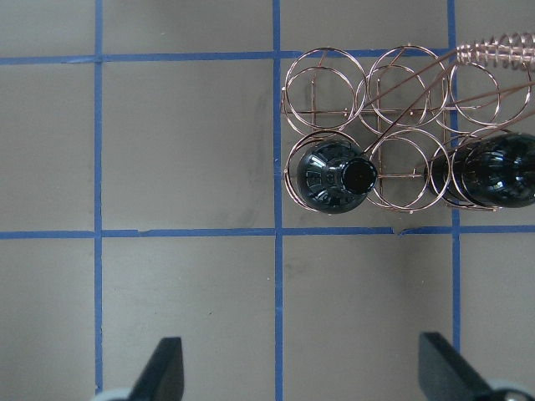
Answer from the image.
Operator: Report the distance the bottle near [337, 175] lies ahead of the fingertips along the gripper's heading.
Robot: 0.124 metres
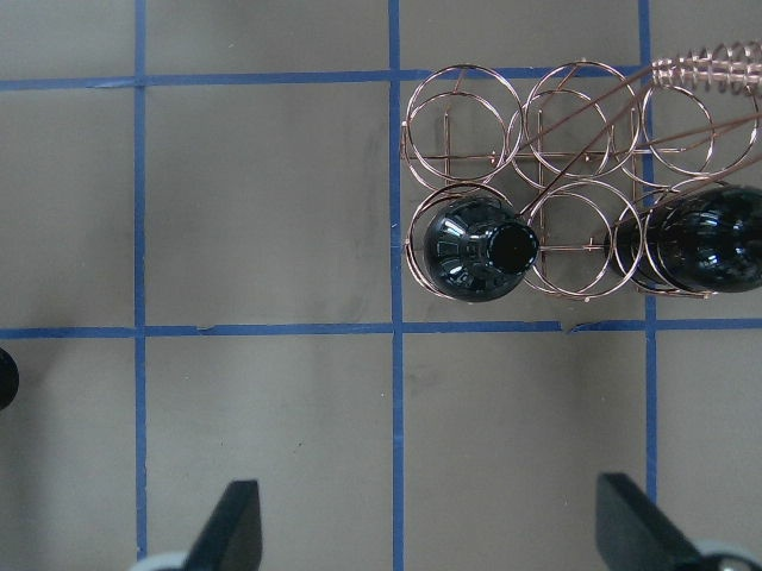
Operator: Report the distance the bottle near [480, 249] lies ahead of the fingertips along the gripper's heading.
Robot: 0.125 metres
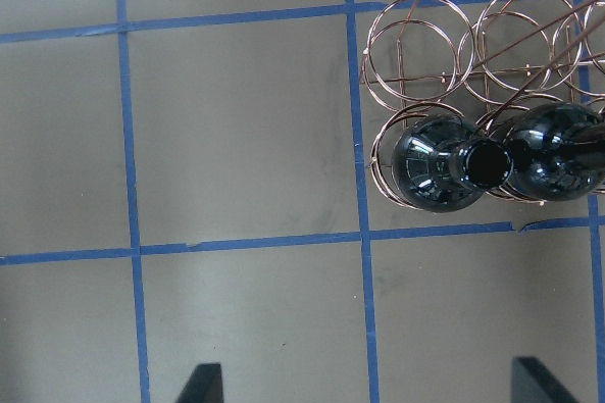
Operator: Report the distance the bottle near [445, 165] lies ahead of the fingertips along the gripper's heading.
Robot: 0.130 metres
